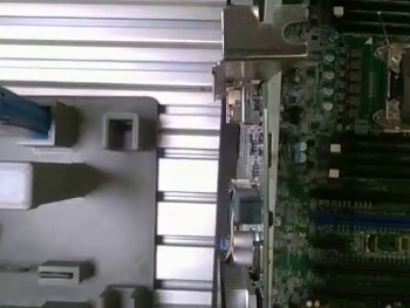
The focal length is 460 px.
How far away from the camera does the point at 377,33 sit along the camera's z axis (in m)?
0.395

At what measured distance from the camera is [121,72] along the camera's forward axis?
0.427m

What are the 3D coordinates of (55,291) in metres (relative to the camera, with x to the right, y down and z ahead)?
(-0.133, 0.123, 0.413)

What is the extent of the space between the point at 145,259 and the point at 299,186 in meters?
0.150

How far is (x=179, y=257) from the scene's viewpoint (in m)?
0.418

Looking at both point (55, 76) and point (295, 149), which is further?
point (55, 76)

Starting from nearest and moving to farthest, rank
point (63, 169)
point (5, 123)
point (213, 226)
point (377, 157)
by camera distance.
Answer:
1. point (5, 123)
2. point (63, 169)
3. point (377, 157)
4. point (213, 226)

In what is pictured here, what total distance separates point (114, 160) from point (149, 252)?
8.9 cm

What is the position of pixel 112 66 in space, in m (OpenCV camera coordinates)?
(-0.085, -0.082, 0.427)

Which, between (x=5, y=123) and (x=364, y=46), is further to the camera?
(x=364, y=46)

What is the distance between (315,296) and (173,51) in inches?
9.85

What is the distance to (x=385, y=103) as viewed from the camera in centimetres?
39.2

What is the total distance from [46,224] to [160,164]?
116 mm

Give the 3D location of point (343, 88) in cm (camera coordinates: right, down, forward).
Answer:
(11.9, -5.6, 39.5)

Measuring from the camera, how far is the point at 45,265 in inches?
15.60

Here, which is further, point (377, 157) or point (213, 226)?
point (213, 226)

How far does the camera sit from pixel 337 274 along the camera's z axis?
390 mm

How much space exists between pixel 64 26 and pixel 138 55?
0.249 ft

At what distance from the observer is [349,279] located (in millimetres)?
389

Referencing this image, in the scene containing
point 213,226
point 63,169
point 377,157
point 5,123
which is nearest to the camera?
point 5,123

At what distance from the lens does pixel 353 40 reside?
396 mm

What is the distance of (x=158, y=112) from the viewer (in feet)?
1.391

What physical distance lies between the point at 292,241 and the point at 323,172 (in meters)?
0.064
